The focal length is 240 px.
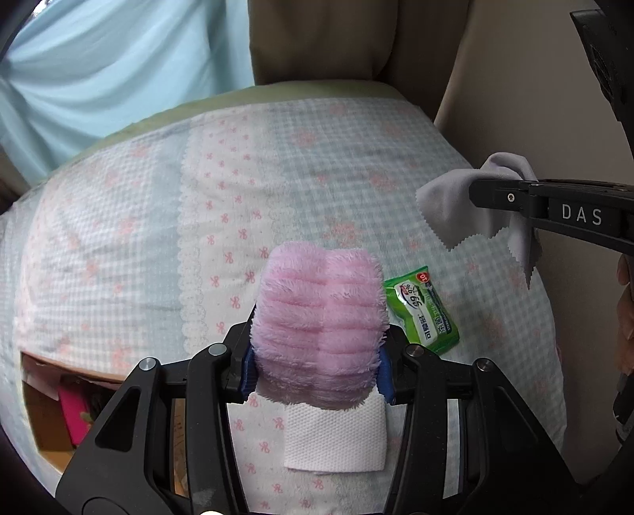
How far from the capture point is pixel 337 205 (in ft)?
1.15

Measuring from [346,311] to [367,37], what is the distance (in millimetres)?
661

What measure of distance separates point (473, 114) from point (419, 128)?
0.25 meters

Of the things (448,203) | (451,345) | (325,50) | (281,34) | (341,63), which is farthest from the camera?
(341,63)

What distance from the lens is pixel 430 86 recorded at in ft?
1.88

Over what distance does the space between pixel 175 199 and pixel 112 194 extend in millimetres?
185

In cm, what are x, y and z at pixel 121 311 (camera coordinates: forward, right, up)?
(26.2, -28.9, -10.1)

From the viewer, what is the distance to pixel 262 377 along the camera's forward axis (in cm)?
8.3

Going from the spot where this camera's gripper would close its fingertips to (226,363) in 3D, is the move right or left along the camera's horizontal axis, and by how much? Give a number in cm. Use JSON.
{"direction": "left", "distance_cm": 3.1}

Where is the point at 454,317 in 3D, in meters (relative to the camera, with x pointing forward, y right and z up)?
(0.274, 0.179, -0.099)

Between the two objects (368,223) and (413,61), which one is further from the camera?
(413,61)

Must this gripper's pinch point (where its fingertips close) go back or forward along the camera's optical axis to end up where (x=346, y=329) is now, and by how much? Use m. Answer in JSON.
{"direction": "back", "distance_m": 0.046}

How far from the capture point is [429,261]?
312mm

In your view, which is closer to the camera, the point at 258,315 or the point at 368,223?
the point at 258,315

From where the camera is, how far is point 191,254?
0.31 meters

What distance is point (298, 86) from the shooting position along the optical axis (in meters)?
0.54

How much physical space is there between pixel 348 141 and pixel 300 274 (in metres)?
0.38

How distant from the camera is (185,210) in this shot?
0.34 meters

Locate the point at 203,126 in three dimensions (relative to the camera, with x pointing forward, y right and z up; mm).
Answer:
(438, -242, 245)

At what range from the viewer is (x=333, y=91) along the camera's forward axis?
0.52 meters

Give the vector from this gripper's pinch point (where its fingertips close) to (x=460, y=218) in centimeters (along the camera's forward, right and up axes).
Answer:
(3.8, 11.2, 5.3)

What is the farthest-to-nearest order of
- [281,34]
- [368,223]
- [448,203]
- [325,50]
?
[325,50] > [281,34] > [368,223] > [448,203]

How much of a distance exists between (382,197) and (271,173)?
179mm

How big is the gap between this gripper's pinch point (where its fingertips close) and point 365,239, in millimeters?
208

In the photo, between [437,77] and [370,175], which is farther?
[437,77]

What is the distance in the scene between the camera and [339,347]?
8.1 cm

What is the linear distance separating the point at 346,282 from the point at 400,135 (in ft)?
1.46
